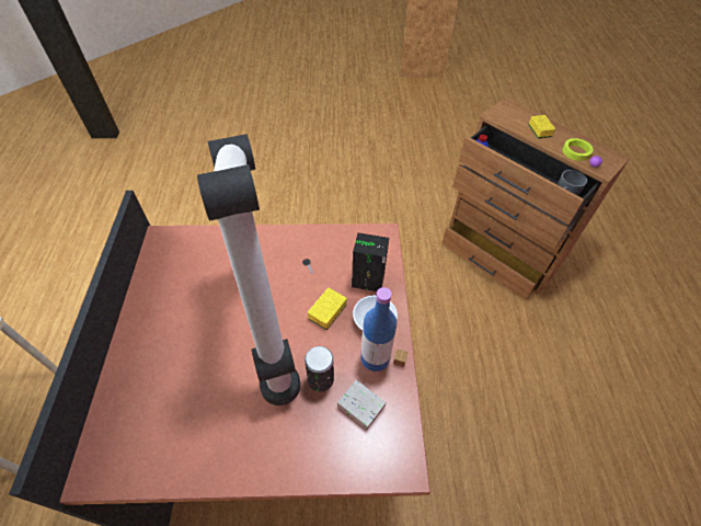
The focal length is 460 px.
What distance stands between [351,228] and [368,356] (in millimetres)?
480

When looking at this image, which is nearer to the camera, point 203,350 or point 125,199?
point 203,350

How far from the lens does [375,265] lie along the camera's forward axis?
3.938 ft

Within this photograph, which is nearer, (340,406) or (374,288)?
(340,406)

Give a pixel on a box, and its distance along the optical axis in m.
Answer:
(369, 261), 1.190 m

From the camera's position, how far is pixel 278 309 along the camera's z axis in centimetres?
125.6

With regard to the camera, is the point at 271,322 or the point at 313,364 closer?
the point at 271,322

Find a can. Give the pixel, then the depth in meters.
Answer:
(320, 368), 1.024 meters

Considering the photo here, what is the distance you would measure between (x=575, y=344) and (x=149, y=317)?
1.750 m

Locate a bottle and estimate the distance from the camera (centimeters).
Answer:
(378, 333), 99.9 centimeters

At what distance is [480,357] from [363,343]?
1066 millimetres

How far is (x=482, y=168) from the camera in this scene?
1794mm

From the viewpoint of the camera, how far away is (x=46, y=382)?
6.168 ft

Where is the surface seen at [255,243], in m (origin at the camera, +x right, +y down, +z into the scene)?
(-0.163, -0.033, 0.781)

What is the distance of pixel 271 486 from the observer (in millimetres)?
988

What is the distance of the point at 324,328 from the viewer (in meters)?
1.217

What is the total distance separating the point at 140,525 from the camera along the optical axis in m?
1.353

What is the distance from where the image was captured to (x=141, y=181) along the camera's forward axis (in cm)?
260.8

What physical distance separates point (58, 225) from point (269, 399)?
6.440 ft

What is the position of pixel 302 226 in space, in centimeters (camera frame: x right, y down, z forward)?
(-15.1, -11.6, 144.2)
